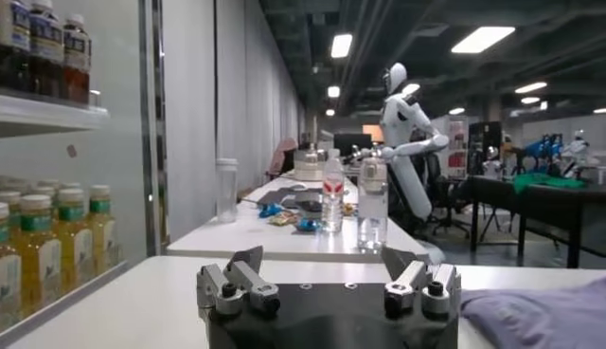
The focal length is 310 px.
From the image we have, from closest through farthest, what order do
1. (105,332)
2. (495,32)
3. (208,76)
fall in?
(105,332)
(208,76)
(495,32)

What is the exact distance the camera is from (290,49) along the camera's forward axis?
7034 mm

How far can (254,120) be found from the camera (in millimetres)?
4703

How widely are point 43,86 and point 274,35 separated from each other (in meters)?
6.423

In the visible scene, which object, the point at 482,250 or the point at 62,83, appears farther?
the point at 482,250

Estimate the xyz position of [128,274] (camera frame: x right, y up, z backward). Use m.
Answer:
(-0.309, -0.167, -0.547)

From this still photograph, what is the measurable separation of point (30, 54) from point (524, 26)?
7242 mm

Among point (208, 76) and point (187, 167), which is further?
point (208, 76)

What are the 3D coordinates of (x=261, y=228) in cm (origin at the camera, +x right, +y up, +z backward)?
(-11.9, -13.8, -89.4)

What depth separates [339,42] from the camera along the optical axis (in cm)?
610.8

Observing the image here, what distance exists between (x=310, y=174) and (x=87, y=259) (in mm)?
1718

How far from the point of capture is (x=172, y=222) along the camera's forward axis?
2.243 m

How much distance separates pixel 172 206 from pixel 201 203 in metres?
0.524

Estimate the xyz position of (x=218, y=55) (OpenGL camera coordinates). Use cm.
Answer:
(-87.9, 127.7, -321.2)

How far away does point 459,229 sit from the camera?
3.859 meters

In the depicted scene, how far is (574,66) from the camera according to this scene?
695.7 centimetres

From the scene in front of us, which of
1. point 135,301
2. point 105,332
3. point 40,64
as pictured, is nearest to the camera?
point 105,332

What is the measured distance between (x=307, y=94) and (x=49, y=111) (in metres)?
8.083

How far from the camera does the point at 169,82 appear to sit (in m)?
2.215

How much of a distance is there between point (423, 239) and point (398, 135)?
66.63 inches

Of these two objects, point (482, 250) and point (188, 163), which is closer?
point (188, 163)

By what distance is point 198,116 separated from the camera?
2.712 m

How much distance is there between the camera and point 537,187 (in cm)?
217.5
